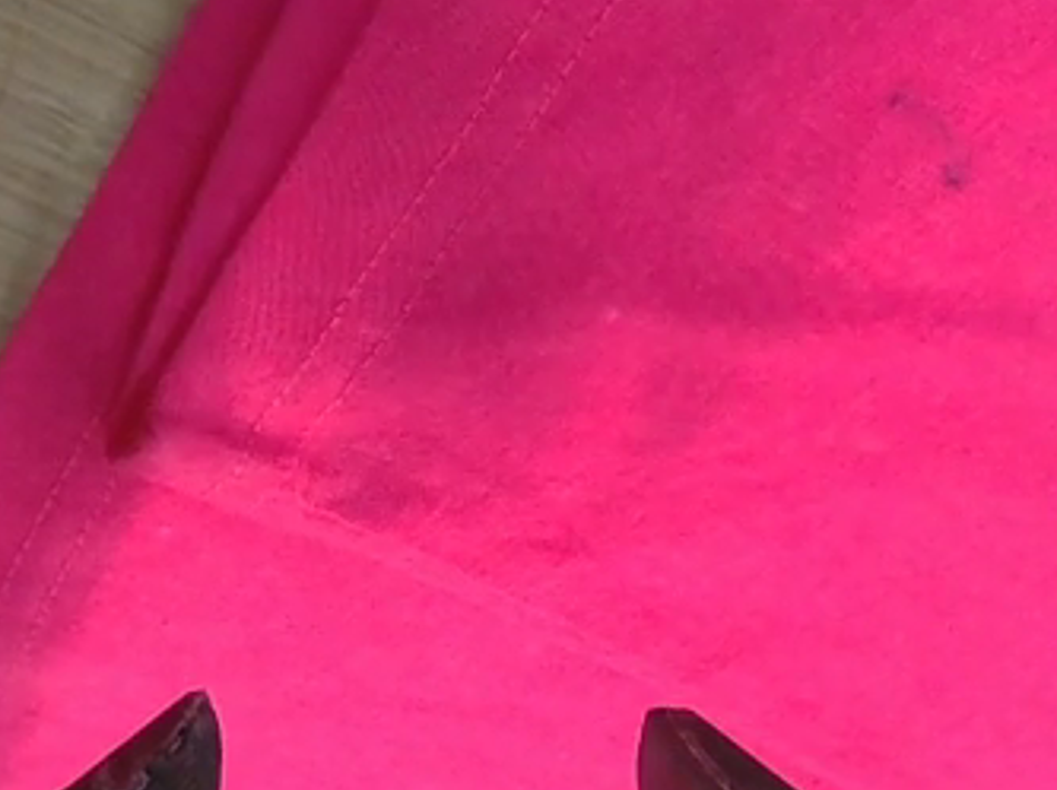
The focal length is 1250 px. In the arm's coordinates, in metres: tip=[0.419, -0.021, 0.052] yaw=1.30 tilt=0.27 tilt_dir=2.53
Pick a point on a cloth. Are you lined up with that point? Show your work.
Cloth: at (849, 287)
Spot straight below the gripper: (416, 550)
Offset right in the image ≈ 0.056 m
Offset up in the image ≈ 0.039 m
Image right, in the arm's axes = (cos(yaw), sin(yaw)) = (cos(1.30), sin(1.30)) = (0.267, 0.964)
Image up, in the arm's axes = (-sin(yaw), cos(yaw)) = (-0.964, 0.267)
Move = offset right × image right + offset up × image up = 0.056 × (0.267, 0.964) + 0.039 × (-0.964, 0.267) = (-0.023, 0.064) m
Goal = tip + move = (0.419, -0.021) + (-0.023, 0.064) = (0.396, 0.043) m
Length of the move = √((-0.023)² + 0.064²) = 0.068 m
Lined up (within 0.02 m)? 0.068 ≥ 0.02, so no
